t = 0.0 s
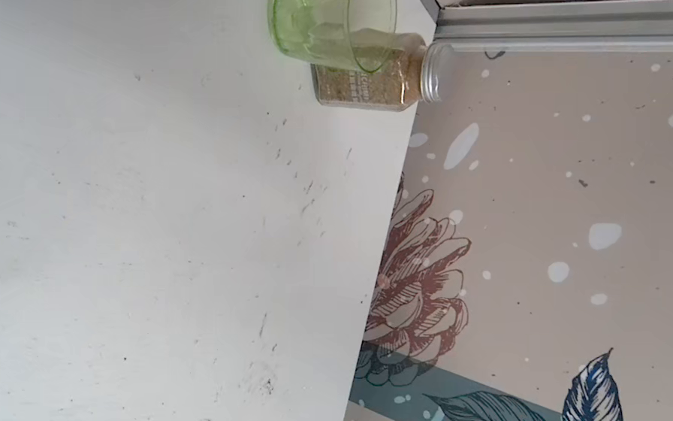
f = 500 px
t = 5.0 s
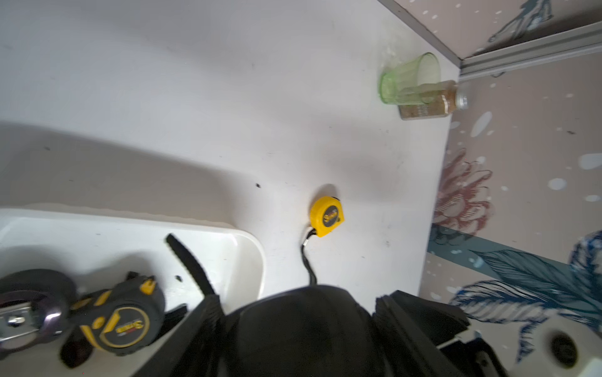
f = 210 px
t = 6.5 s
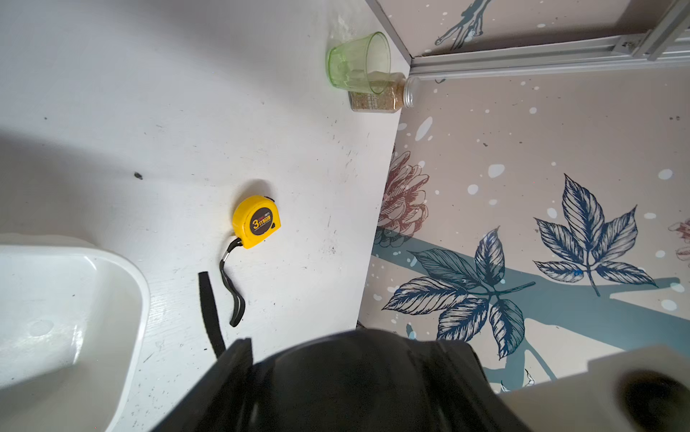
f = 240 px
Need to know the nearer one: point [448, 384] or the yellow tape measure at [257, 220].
point [448, 384]
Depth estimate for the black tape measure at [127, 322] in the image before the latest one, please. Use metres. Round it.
0.20 m
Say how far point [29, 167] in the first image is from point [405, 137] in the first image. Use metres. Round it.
0.47 m
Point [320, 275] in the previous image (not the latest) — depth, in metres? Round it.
0.39 m
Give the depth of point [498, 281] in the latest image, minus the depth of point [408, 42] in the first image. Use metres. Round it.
0.14 m
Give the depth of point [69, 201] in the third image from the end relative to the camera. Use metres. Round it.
0.29 m
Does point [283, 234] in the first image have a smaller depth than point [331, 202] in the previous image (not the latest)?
no
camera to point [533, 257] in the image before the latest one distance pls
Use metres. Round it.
0.48 m
